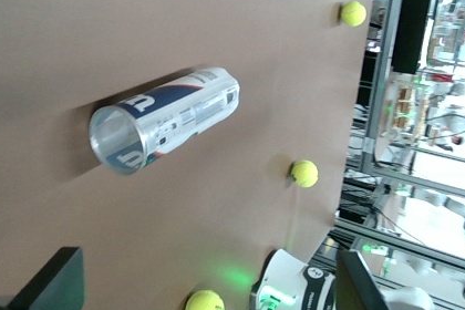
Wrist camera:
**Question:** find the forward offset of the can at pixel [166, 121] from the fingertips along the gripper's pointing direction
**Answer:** Still 29.8 cm.

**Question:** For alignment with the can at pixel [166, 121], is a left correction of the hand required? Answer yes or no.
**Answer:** Yes.

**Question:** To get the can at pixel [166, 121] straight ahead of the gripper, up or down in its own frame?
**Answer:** The gripper should go up.

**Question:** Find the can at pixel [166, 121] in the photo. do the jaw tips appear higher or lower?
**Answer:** In the photo, the jaw tips appear lower than the can at pixel [166, 121].

